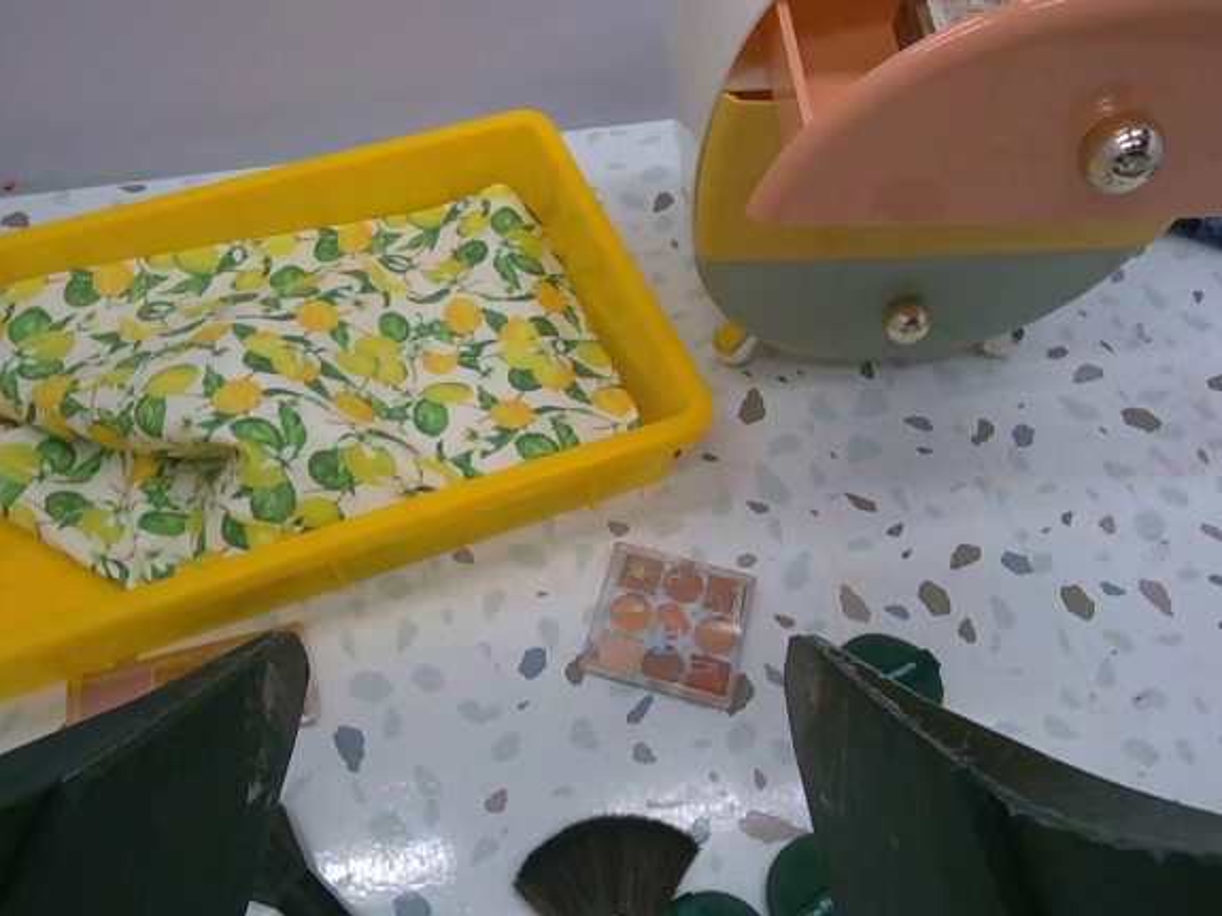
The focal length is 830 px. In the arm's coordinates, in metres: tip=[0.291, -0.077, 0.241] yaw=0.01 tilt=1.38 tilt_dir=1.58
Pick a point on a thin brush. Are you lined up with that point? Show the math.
Thin brush: at (602, 880)
Spot straight below the gripper: (569, 853)
Gap right in the picture ≈ 0.013 m
Gap up in the picture ≈ -0.010 m
Picture right, in the arm's axes = (cos(yaw), sin(yaw)) = (cos(0.01), sin(0.01)) = (1.000, 0.010)
Picture up, in the arm's axes = (-sin(yaw), cos(yaw)) = (-0.010, 1.000)
Move = gap right · picture right + gap up · picture up = 0.013 · (1.000, 0.010) + (-0.010) · (-0.010, 1.000) = (0.013, -0.010) m
Goal = tip + move = (0.291, -0.077) + (0.013, -0.010) = (0.304, -0.087) m
Length of the move = √(0.013² + (-0.010)²) = 0.016 m
Lined up (within 0.02 m)? 0.016 < 0.02, so yes
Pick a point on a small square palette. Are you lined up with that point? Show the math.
Small square palette: at (668, 632)
Spot straight below the gripper: (569, 853)
Gap right in the picture ≈ 0.045 m
Gap up in the picture ≈ 0.097 m
Picture right, in the arm's axes = (cos(yaw), sin(yaw)) = (cos(0.01), sin(0.01)) = (1.000, 0.010)
Picture up, in the arm's axes = (-sin(yaw), cos(yaw)) = (-0.010, 1.000)
Move = gap right · picture right + gap up · picture up = 0.045 · (1.000, 0.010) + 0.097 · (-0.010, 1.000) = (0.044, 0.097) m
Goal = tip + move = (0.291, -0.077) + (0.044, 0.097) = (0.335, 0.020) m
Length of the move = √(0.044² + 0.097²) = 0.107 m
Lined up (within 0.02 m)? 0.107 ≥ 0.02, so no
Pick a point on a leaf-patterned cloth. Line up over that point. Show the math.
Leaf-patterned cloth: at (219, 398)
Spot straight below the gripper: (569, 853)
Gap right in the picture ≈ -0.157 m
Gap up in the picture ≈ 0.182 m
Picture right, in the arm's axes = (cos(yaw), sin(yaw)) = (cos(0.01), sin(0.01)) = (1.000, 0.010)
Picture up, in the arm's axes = (-sin(yaw), cos(yaw)) = (-0.010, 1.000)
Move = gap right · picture right + gap up · picture up = -0.157 · (1.000, 0.010) + 0.182 · (-0.010, 1.000) = (-0.159, 0.180) m
Goal = tip + move = (0.291, -0.077) + (-0.159, 0.180) = (0.132, 0.103) m
Length of the move = √((-0.159)² + 0.180²) = 0.240 m
Lined up before moving (within 0.02 m)? 0.240 ≥ 0.02, so no
